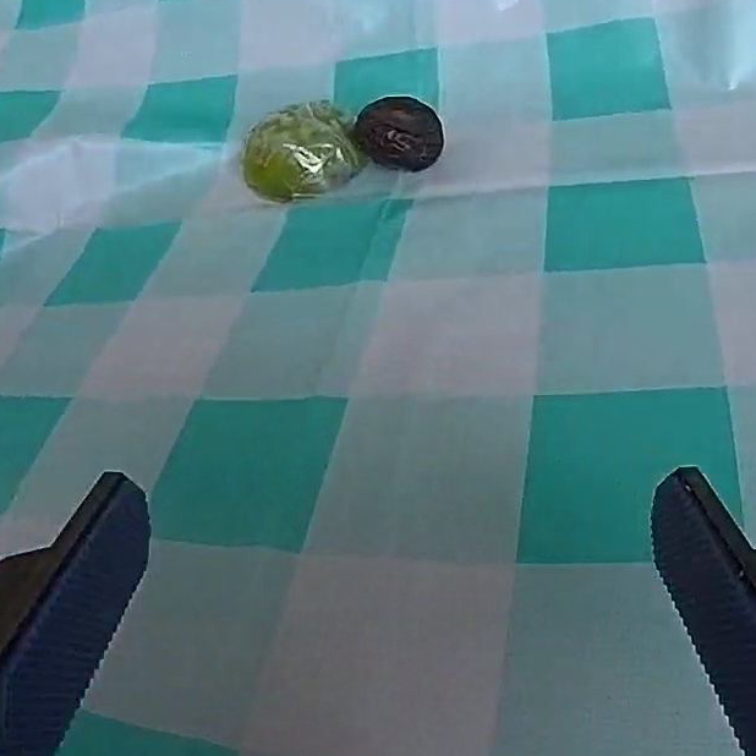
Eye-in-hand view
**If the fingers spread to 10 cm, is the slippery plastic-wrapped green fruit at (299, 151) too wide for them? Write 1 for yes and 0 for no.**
0

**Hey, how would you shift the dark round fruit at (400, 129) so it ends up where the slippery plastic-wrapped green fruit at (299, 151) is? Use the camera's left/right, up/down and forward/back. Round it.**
Left 5 cm, down 1 cm, forward 1 cm

